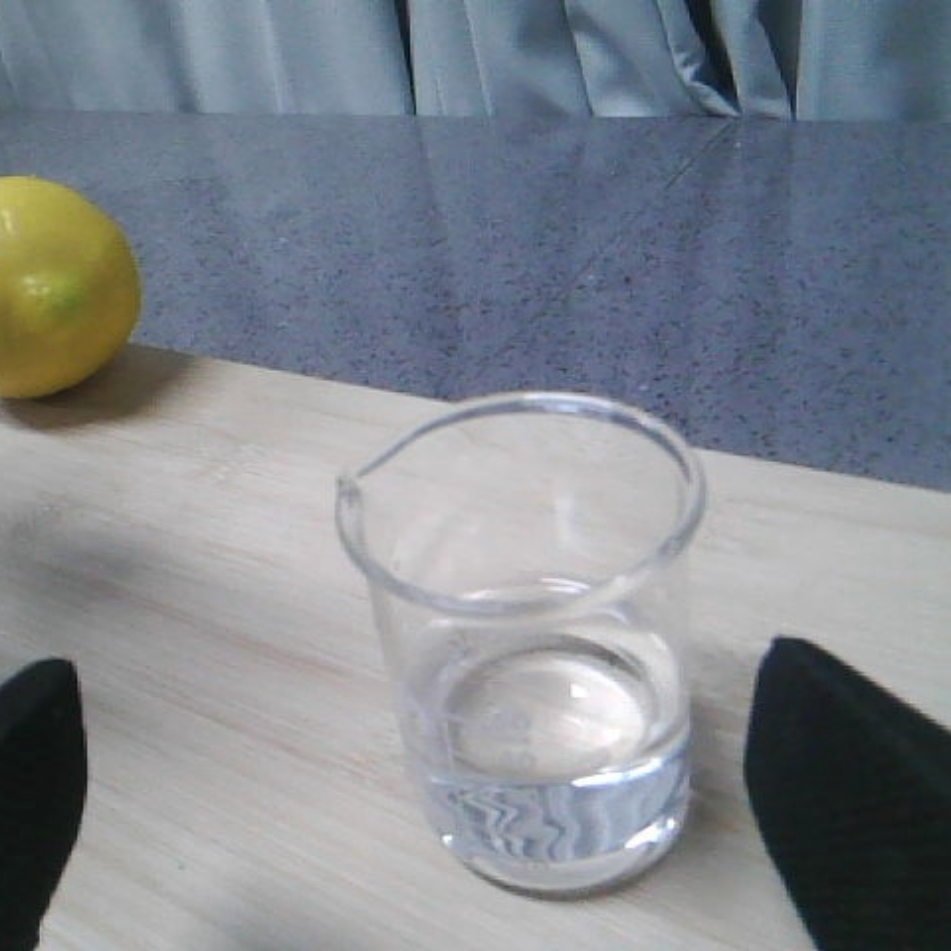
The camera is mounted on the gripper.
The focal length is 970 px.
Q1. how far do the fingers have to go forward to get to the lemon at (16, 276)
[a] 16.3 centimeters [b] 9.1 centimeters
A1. [a] 16.3 centimeters

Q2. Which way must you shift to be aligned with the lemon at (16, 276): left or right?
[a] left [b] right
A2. [a] left

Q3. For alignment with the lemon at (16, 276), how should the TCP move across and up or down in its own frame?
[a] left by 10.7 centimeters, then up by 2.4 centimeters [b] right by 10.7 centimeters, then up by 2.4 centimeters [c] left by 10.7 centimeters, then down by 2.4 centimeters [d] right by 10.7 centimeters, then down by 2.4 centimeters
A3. [a] left by 10.7 centimeters, then up by 2.4 centimeters

